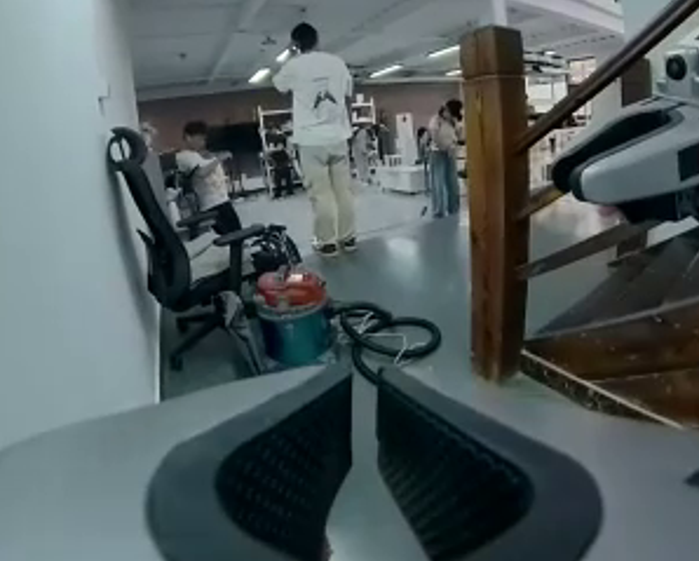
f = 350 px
how far away is the spot at pixel x=573, y=336 from the camera in this shot
Answer in m. Leave out the unit.
=> 1.18
is the camera less than 1 meter away from the spot at pixel x=315, y=12
=> nope
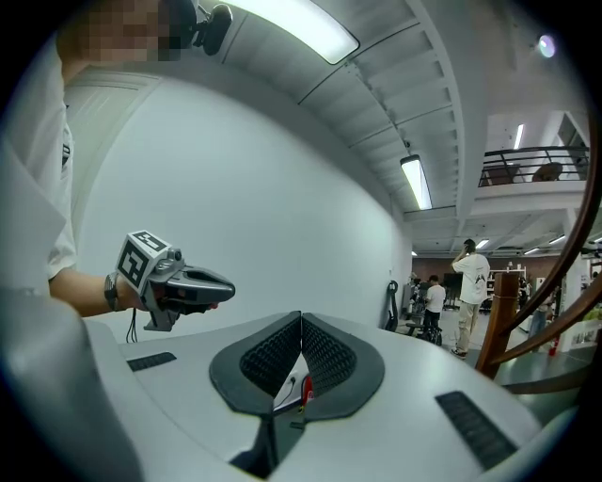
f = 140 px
how far away is the spot at pixel x=384, y=193 from the camera in this shot
Answer in m. Leave out the unit.
=> 2.03
is the camera less than 0.6 meters away from the spot at pixel x=263, y=236
=> nope
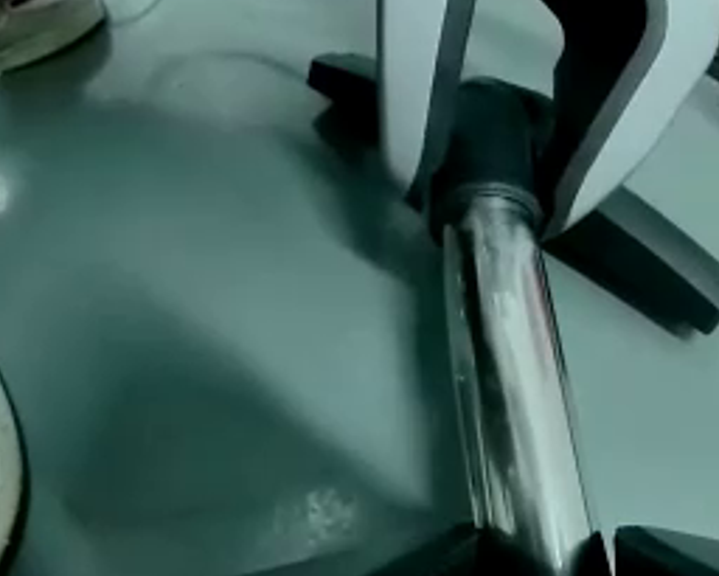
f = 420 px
how far away is the spot at pixel x=633, y=518 from the camera in this shot
Answer in m. Leave out the unit.
=> 0.12
is the camera less than 0.08 meters away from the spot at pixel x=400, y=445
=> nope
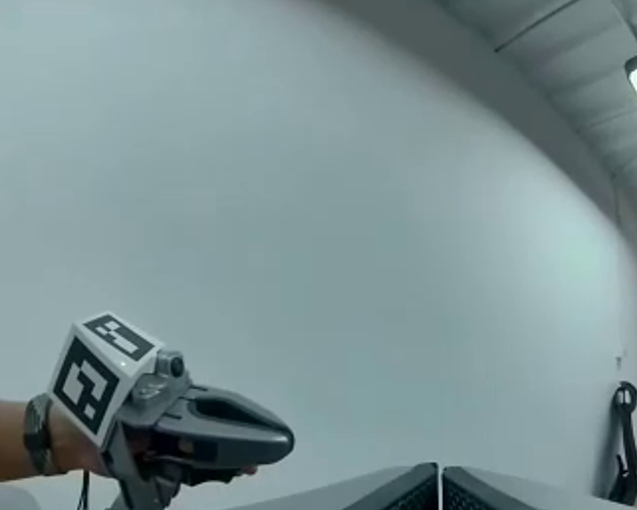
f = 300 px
how far away is the spot at pixel x=606, y=350 from the camera in this shot
Answer in m. Leave out the unit.
=> 1.07
is the camera less than 0.09 meters away from the spot at pixel x=203, y=445
=> nope
